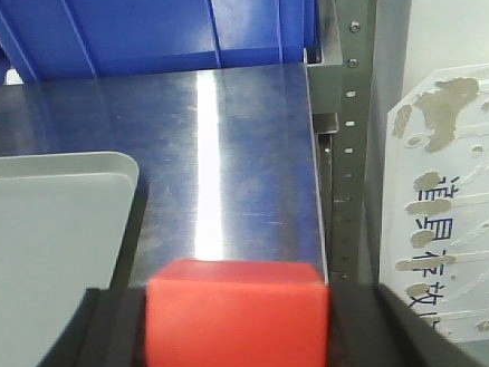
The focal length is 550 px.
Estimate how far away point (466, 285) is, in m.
1.096
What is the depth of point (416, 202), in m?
0.949
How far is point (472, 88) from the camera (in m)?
0.813
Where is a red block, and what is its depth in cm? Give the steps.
Pixel: (236, 329)
Edges: (147, 359), (324, 363)
Size in the image = sqrt((324 - 147)^2 + (363 - 359)^2) = 177 px
Actual size: about 3.1 cm
Distance = focal length * actual size / size in the image = 550 * 3.1 / 177 = 9.6 cm
